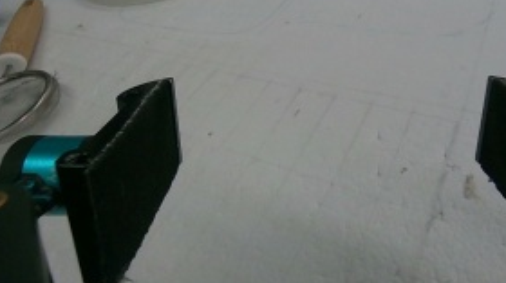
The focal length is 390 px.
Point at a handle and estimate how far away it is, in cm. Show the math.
Pixel: (22, 33)
Endpoints: (7, 31), (35, 43)
Size in the image = √((35 - 7)² + (43 - 31)²) = 30 px
Physical size ≈ 2.3 cm
Distance from the camera = focal length × physical size / size in the image = 390 × 2.3 / 30 = 29.9 cm
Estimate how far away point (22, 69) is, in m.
0.274
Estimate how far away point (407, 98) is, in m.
0.187
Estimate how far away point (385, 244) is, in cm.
13.8
